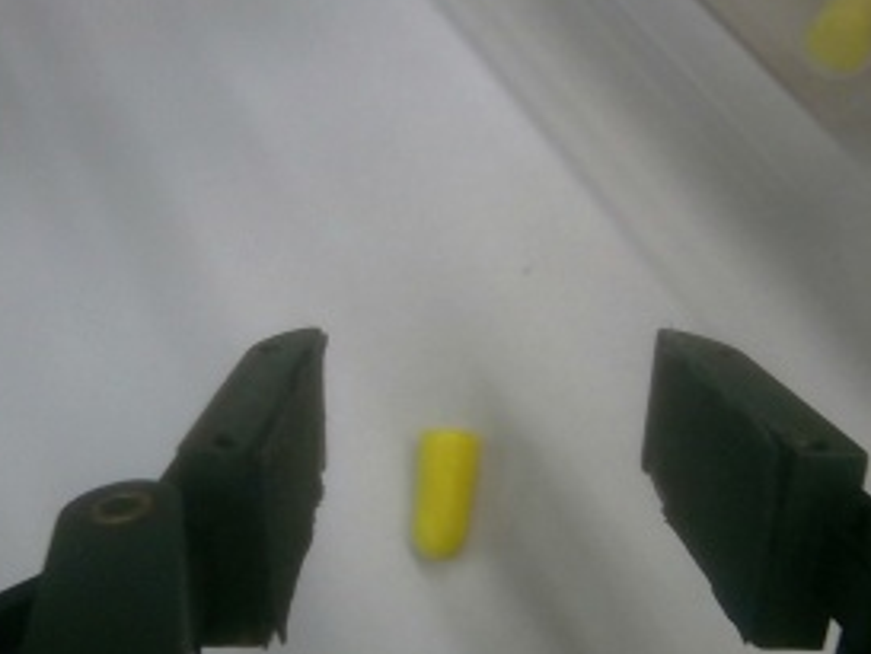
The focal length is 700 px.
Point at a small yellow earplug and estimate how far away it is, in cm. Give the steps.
Location: (445, 489)
Edges: (440, 560), (450, 430)
Size in pixels = sqrt((450 - 440)**2 + (560 - 430)**2) = 130 px
Actual size ~ 2.5 cm
Distance from the camera = focal length * actual size / size in pixels = 700 * 2.5 / 130 = 13.5 cm
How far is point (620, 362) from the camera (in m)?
0.153
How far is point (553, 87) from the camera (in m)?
0.179
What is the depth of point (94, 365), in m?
0.159
